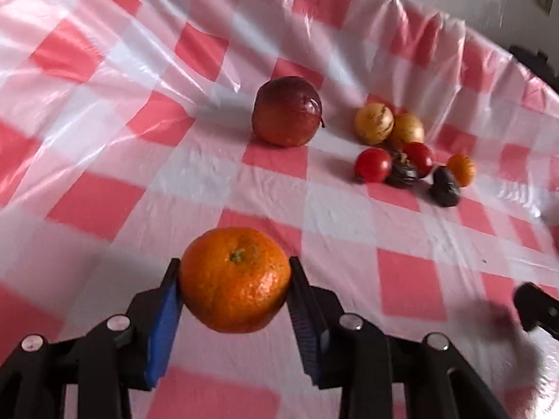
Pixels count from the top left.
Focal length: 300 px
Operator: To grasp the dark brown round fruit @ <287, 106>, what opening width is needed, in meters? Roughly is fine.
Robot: ~0.06 m
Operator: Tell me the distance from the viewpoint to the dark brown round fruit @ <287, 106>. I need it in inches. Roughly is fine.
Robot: ~9 in
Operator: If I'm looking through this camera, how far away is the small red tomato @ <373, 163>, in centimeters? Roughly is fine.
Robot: ~24 cm
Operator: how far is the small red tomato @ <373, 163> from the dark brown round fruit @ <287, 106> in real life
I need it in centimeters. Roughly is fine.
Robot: ~9 cm
